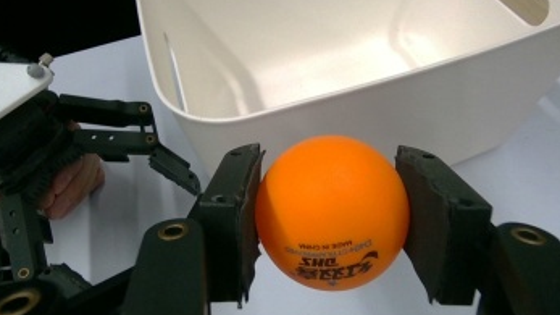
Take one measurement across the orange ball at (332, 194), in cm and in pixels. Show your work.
Actual size ~ 3.8 cm
Endpoints: (332, 136), (332, 289)
Size in pixels = 289 - 136 = 153 px
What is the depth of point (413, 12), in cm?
35.1
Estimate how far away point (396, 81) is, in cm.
15.4
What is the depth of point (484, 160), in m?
0.296
